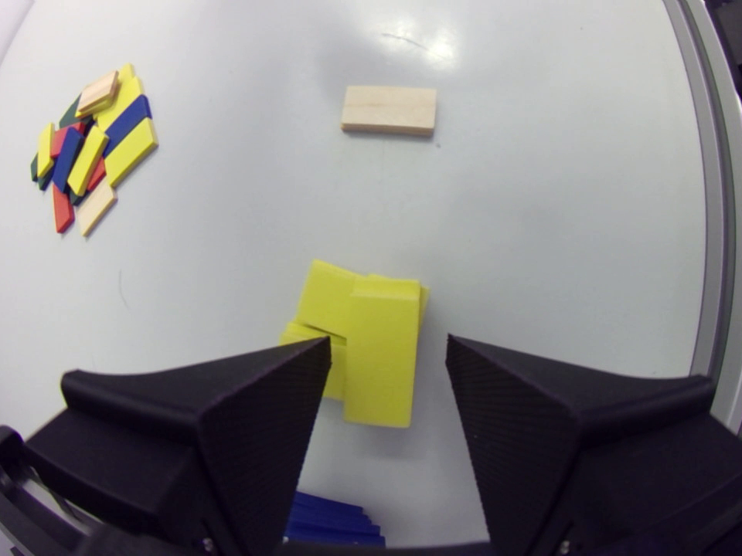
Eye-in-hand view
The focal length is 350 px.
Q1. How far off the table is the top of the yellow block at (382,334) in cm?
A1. 2.0

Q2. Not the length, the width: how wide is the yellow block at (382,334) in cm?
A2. 2.5

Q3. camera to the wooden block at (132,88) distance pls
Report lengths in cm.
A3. 16.2

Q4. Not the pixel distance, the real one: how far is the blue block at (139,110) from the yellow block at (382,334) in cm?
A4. 19.0

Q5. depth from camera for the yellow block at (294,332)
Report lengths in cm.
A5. 12.6

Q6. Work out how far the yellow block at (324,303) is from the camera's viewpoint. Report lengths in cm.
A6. 12.4

